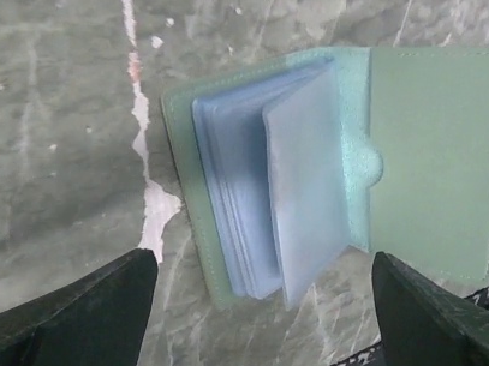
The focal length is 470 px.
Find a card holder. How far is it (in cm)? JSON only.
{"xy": [312, 154], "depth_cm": 21.0}
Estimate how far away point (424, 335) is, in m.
0.102
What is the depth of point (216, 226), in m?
0.211
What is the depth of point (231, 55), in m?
0.188
